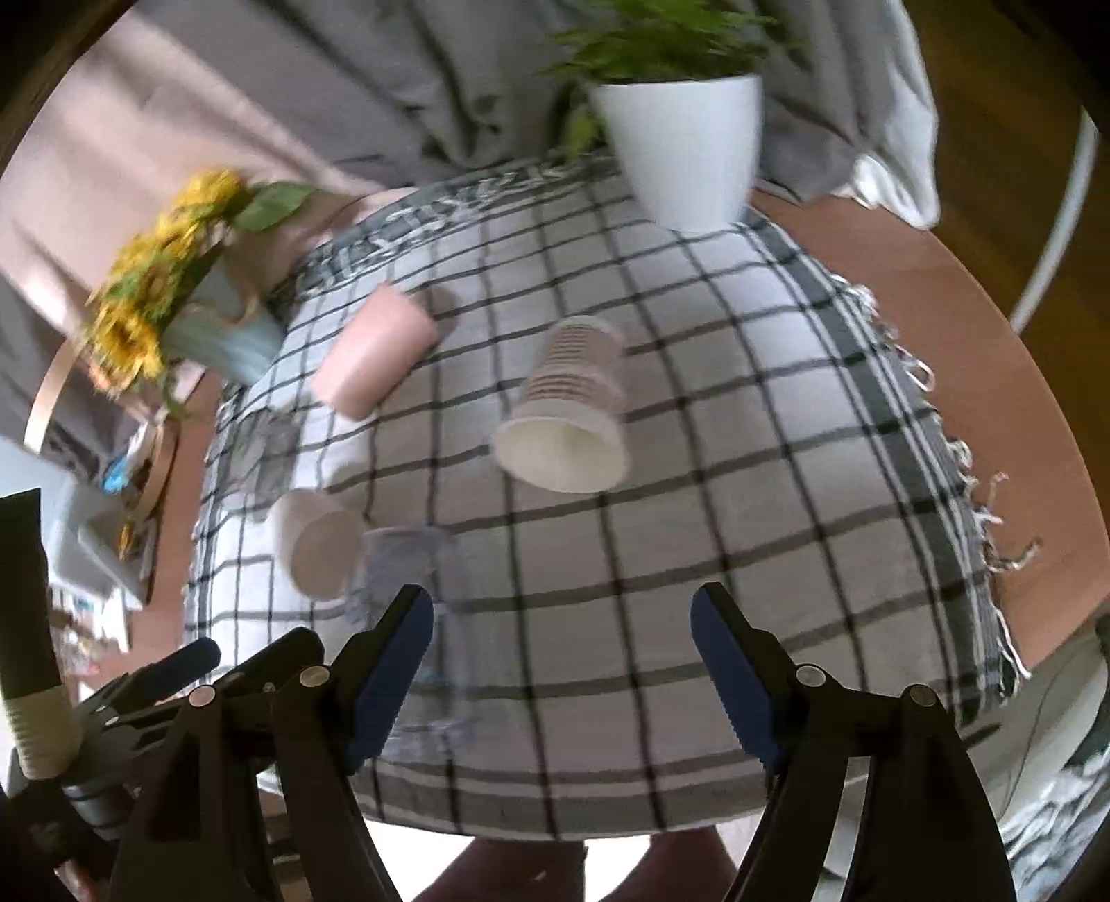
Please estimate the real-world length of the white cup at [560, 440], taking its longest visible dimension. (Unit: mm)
Roughly 108mm at its longest.

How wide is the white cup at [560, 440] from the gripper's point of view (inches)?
It measures about 2.3in.

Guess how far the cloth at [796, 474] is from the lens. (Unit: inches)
Maybe 8.8in.

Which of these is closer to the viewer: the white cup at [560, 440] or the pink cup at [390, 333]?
The white cup is in front.

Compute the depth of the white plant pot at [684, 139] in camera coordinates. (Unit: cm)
Approximately 23.7cm.

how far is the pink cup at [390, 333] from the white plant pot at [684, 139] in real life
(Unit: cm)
I'd say 27.4cm.

